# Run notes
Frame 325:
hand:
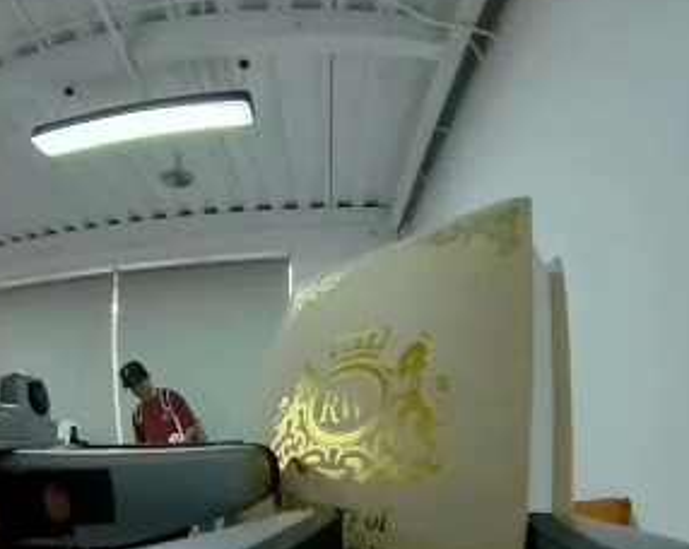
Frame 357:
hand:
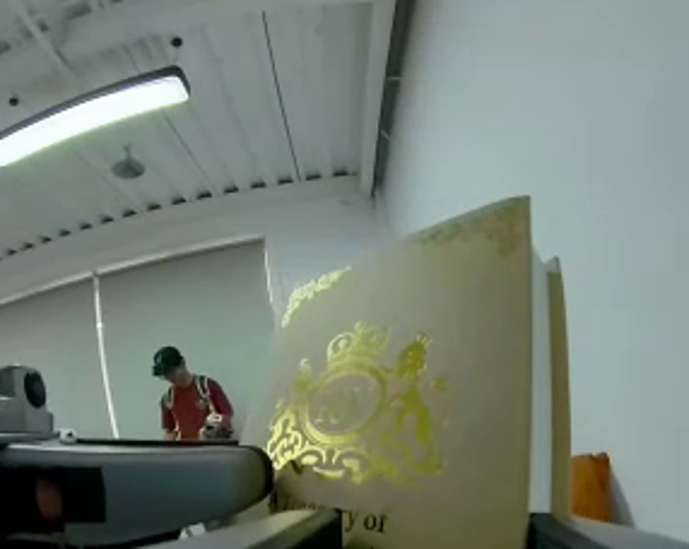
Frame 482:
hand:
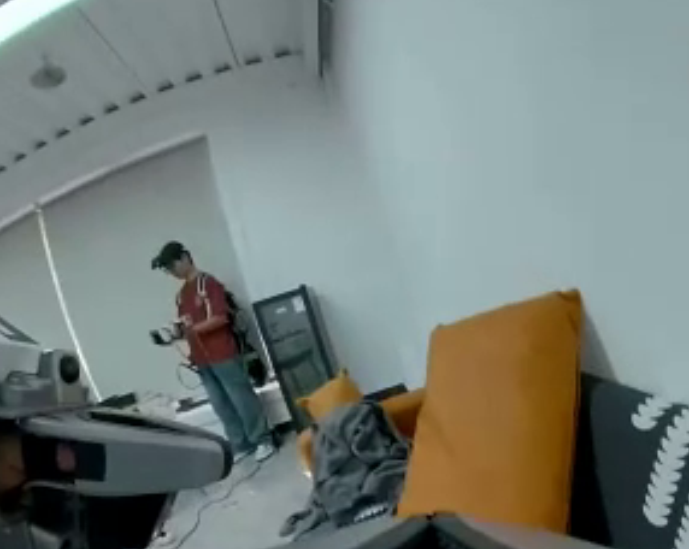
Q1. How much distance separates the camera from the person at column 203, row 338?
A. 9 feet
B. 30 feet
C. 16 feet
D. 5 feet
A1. A

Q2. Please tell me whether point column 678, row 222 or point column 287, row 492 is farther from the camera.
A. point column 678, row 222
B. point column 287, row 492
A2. B

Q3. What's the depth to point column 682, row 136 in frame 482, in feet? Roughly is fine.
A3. 1 foot

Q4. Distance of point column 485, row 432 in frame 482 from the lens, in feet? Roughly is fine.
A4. 2 feet

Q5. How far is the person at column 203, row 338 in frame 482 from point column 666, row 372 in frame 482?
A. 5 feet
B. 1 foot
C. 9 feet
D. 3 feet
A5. C

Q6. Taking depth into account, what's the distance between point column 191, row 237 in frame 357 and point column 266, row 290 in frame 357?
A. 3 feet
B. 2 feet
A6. A

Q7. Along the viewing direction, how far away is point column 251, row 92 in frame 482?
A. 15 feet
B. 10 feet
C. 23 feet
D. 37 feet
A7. B

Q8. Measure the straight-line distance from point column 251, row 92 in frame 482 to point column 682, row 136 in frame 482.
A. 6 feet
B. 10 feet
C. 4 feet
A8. B

